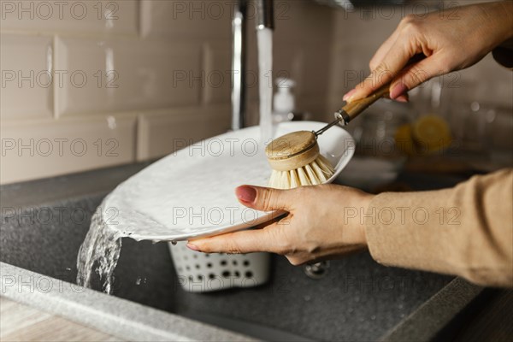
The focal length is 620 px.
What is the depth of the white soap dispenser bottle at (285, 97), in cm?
106.2
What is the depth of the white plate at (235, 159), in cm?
69.1
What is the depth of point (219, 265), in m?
0.88
